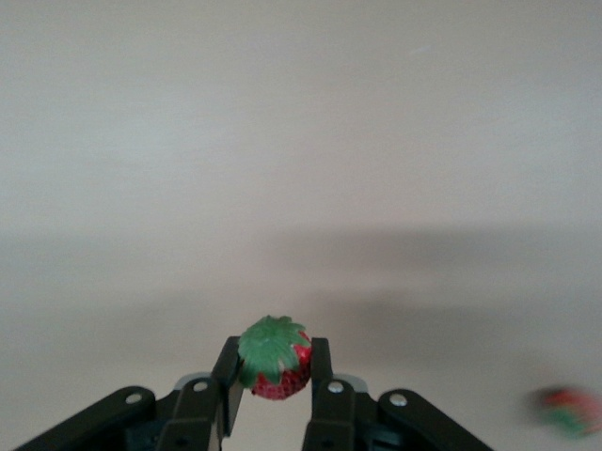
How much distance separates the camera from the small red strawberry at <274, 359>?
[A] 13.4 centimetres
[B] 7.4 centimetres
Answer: A
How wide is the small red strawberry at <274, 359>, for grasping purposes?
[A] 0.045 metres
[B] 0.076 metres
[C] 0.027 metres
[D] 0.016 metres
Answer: C
